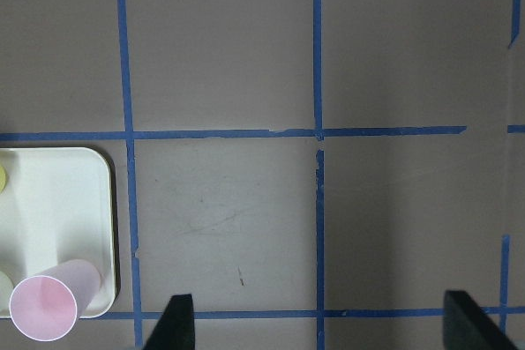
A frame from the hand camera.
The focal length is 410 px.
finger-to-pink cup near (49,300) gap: 44.1 cm
